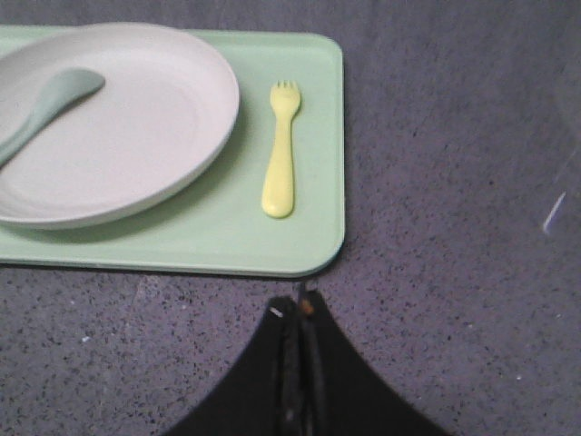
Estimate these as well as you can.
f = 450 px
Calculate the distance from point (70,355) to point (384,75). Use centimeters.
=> 33.8
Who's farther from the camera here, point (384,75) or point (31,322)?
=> point (384,75)
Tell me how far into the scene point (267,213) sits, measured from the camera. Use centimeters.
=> 30.5
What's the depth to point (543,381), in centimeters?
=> 23.4
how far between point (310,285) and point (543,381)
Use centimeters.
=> 13.2
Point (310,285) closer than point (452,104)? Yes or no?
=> yes
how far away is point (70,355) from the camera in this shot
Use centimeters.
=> 24.6
